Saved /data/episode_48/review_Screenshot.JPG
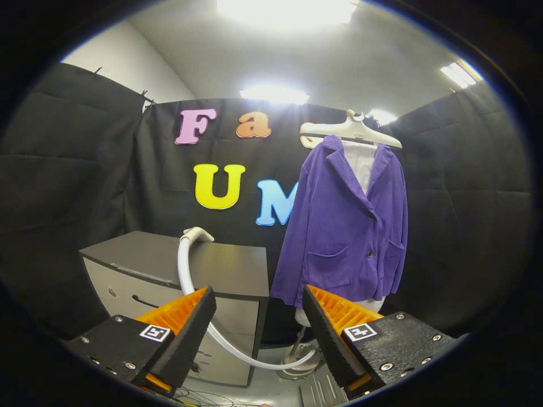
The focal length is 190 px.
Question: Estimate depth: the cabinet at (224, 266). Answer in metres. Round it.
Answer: 0.44 m

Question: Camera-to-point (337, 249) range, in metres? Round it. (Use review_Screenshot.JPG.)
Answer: 0.52 m

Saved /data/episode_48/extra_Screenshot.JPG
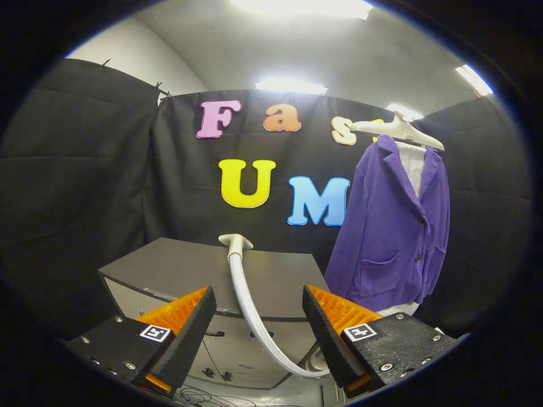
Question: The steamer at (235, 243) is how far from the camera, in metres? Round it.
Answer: 0.46 m

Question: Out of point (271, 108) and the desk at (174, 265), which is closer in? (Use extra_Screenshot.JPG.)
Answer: the desk at (174, 265)

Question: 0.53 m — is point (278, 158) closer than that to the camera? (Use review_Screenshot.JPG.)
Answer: nope

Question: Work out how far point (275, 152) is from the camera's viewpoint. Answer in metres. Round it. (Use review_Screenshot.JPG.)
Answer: 1.16 m

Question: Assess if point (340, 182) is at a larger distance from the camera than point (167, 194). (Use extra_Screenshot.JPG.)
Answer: yep

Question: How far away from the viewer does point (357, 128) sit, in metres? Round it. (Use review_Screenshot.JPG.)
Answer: 0.57 m

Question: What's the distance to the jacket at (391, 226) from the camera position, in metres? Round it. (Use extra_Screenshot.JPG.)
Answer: 0.43 m

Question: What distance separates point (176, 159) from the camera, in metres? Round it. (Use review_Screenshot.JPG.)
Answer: 1.02 m

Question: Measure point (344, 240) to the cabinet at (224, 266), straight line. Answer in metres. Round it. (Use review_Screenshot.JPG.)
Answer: 0.35 m

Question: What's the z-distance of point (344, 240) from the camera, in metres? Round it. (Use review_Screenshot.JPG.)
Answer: 0.52 m

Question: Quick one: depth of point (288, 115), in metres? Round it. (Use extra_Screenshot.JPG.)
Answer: 1.07 m

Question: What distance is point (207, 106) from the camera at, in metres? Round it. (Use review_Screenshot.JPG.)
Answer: 1.11 m

